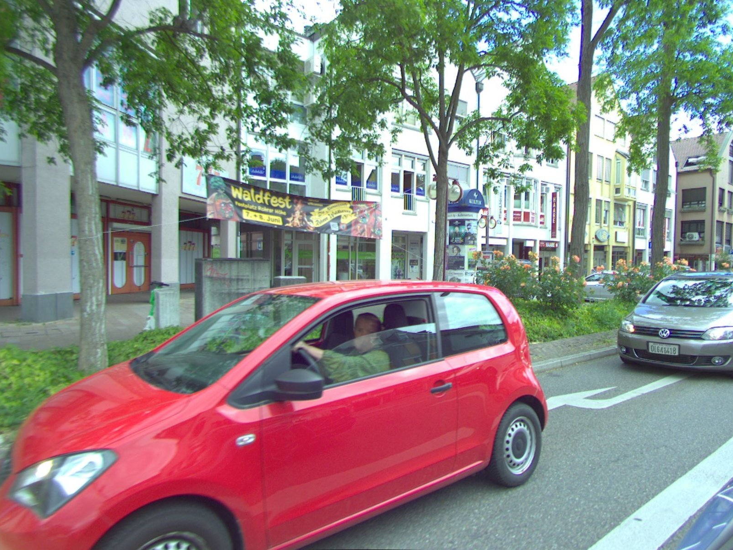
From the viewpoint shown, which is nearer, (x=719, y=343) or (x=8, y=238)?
(x=719, y=343)

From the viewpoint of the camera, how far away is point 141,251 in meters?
17.4

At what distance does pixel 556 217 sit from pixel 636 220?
1358 centimetres

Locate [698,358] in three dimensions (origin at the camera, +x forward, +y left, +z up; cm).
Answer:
(656, -478, -116)

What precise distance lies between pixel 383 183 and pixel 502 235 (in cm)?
1004

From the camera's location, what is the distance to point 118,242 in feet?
53.3

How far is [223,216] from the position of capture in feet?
20.0

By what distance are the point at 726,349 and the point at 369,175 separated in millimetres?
17573

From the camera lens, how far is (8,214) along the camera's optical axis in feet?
39.5

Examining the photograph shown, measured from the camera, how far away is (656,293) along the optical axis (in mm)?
8064

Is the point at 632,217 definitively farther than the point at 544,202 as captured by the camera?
Yes

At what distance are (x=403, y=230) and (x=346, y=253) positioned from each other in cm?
324

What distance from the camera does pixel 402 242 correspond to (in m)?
26.4

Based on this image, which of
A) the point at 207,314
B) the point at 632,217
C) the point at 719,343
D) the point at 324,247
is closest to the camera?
the point at 207,314

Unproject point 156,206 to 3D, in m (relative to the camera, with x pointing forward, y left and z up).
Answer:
(13.81, 6.38, 2.02)

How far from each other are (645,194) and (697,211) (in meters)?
11.6

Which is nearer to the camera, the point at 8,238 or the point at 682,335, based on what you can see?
the point at 682,335

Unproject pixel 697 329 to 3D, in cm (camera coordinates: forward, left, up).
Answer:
(660, -480, -76)

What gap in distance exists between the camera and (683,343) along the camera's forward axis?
21.7ft

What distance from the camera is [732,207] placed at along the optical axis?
158 feet

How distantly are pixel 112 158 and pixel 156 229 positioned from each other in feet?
8.16

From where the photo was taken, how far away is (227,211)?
6.12 metres

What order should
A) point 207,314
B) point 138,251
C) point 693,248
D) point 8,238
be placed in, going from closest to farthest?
point 207,314
point 8,238
point 138,251
point 693,248
